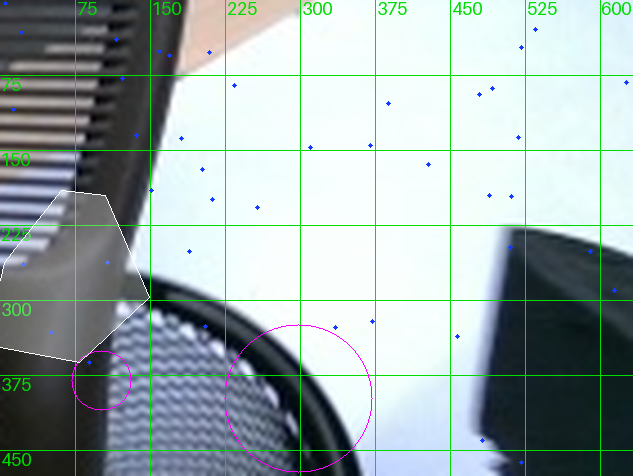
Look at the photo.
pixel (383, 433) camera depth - 10.1 inches
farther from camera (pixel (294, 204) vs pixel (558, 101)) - pixel (558, 101)
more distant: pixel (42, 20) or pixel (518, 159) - pixel (518, 159)
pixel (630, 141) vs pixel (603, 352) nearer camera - pixel (603, 352)
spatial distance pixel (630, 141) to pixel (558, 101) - 1.3 inches
